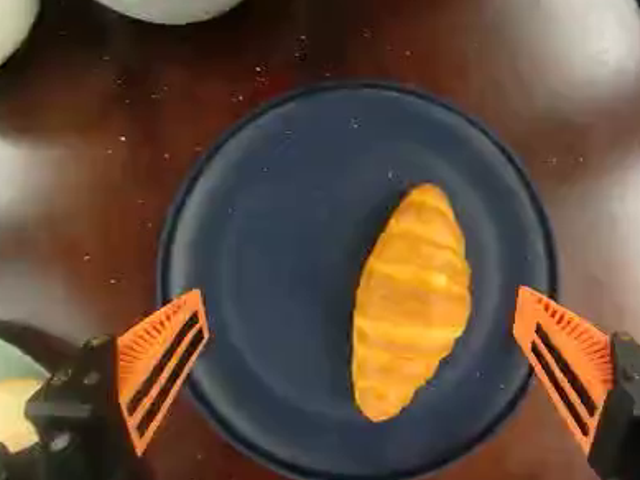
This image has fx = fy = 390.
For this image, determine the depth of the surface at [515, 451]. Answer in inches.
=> 9.5 in
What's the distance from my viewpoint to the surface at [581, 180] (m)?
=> 0.256 m
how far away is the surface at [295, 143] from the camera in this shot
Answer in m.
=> 0.273 m
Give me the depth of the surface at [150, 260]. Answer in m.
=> 0.284 m
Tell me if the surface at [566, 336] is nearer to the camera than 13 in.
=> yes
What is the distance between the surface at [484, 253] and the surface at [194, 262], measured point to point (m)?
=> 0.192 m
